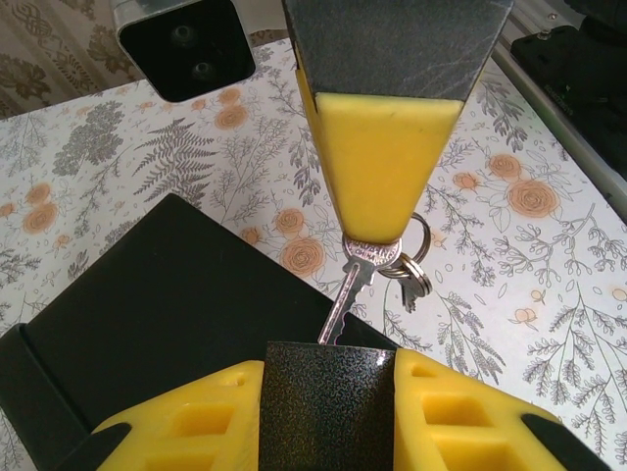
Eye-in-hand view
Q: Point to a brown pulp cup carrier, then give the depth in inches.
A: not in view
Q: Which is the more distant of the surface at x=316, y=442 and the surface at x=323, y=301?
A: surface at x=323, y=301
Q: Point to a silver key.
A: x=345, y=299
Q: Say the depth of the surface at x=476, y=315. (Unit: inches)
A: 11.0
Q: Find a black box. Give the pixel, then the depth in inches.
A: x=147, y=314, 4.8 inches
